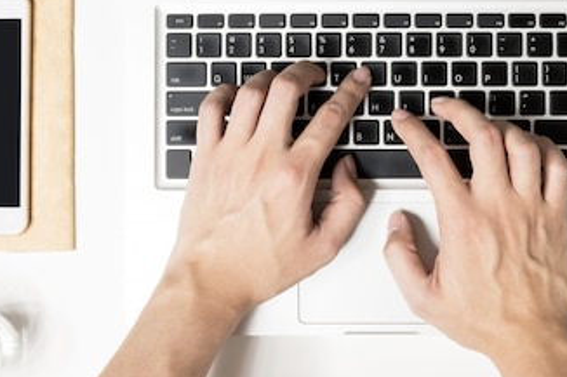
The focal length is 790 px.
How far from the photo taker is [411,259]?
2.34 ft

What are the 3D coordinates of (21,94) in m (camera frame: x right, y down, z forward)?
(-0.26, -0.09, 0.81)

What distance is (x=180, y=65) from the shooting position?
0.76 m

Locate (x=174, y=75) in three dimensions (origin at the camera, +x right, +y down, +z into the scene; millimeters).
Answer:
(-103, -108, 763)

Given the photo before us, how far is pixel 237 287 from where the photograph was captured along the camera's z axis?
750mm

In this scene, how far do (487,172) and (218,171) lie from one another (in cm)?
25

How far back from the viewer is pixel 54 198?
815 millimetres

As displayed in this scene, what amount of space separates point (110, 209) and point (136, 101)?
4.6 inches

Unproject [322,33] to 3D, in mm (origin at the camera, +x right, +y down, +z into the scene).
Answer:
(37, -147, 740)

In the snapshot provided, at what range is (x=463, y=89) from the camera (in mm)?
726

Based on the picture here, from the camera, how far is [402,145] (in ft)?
2.40

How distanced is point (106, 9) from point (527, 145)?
43cm

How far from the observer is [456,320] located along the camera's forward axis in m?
0.71

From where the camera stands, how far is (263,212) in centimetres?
74

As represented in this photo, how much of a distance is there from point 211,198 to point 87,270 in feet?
0.53

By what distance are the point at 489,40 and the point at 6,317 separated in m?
0.55

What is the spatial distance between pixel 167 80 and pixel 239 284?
205 mm

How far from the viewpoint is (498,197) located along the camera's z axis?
697 millimetres
